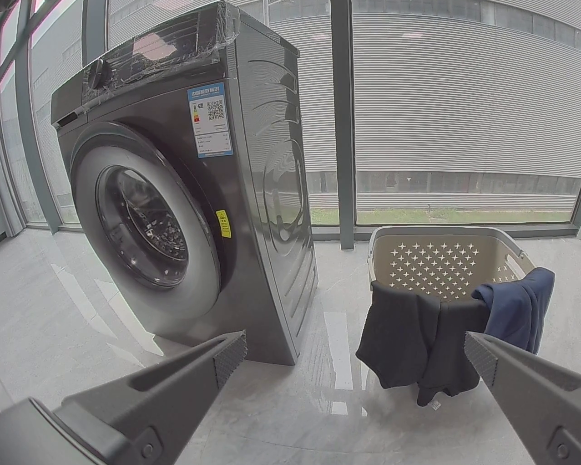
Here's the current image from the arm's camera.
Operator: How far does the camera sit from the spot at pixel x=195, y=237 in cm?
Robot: The spot at pixel x=195, y=237 sits about 42.4 centimetres away.
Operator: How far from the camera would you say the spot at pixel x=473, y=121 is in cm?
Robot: It's roughly 80.6 centimetres from the lens.
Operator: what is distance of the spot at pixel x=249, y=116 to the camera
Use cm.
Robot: Its depth is about 37.5 centimetres.
